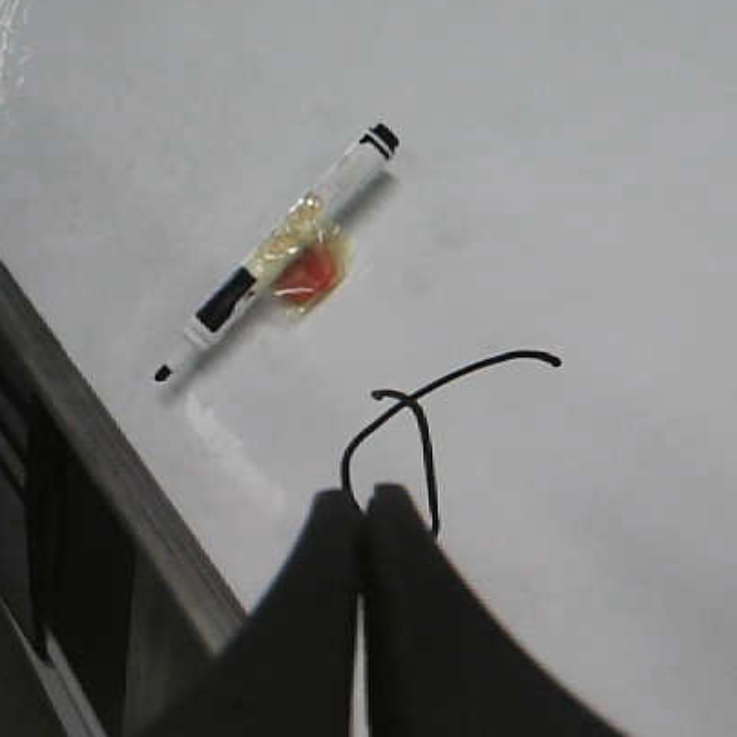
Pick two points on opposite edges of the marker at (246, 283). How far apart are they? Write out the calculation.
Physical size ≈ 14.5 cm
Endpoints: (156, 379), (389, 132)
Size in the image = √((389 - 156)² + (379 - 132)²) = 340 px
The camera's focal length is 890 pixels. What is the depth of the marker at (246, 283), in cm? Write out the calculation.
Depth = focal length × physical size / size in the image = 890 × 14.5 / 340 = 38.0 cm
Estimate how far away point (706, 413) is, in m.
0.296
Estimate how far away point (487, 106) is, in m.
0.381
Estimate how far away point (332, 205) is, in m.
0.385
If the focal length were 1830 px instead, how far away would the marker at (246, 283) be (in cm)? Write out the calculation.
Depth = focal length × physical size / size in the image = 1830 × 14.5 / 340 = 78.0 cm
